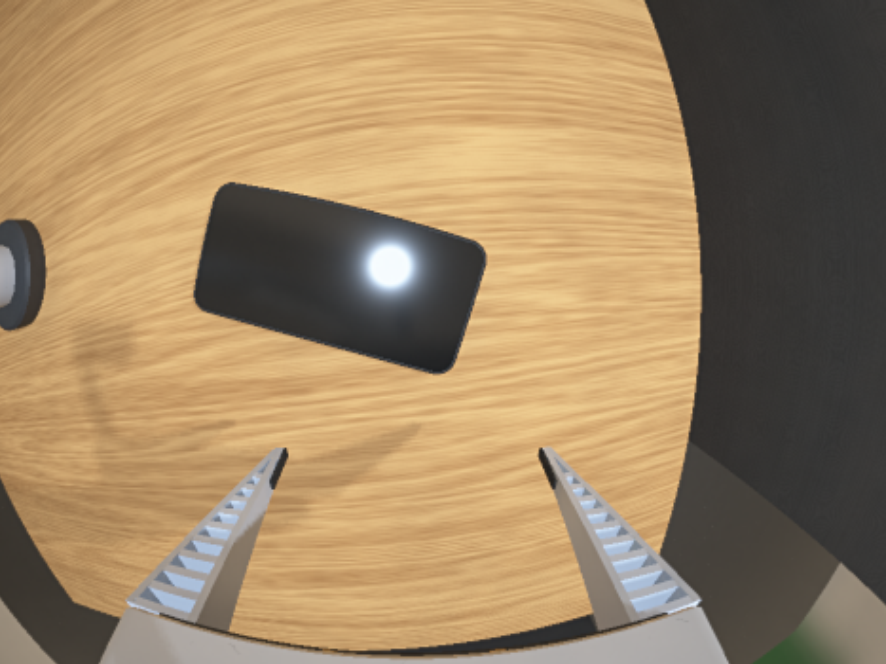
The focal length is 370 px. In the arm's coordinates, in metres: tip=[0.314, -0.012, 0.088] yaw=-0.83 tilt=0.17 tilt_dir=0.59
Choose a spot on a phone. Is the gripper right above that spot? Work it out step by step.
Phone: pixel (338, 276)
Going straight down, the gripper lands at: (410, 400)
Error right in the picture ≈ -0.036 m
Error up in the picture ≈ 0.070 m
Picture right, in the arm's axes = (cos(yaw), sin(yaw)) = (cos(-0.83), sin(-0.83)) = (0.675, -0.738)
Picture up, in the arm's axes = (-sin(yaw), cos(yaw)) = (0.738, 0.675)
Move = error right · picture right + error up · picture up = -0.036 · (0.675, -0.738) + 0.070 · (0.738, 0.675) = (0.027, 0.074) m
Goal = tip + move = (0.314, -0.012) + (0.027, 0.074) = (0.341, 0.062) m
Distance to move = √(0.027² + 0.074²) = 0.079 m
Lined up (within 0.02 m)? 0.079 ≥ 0.02, so no
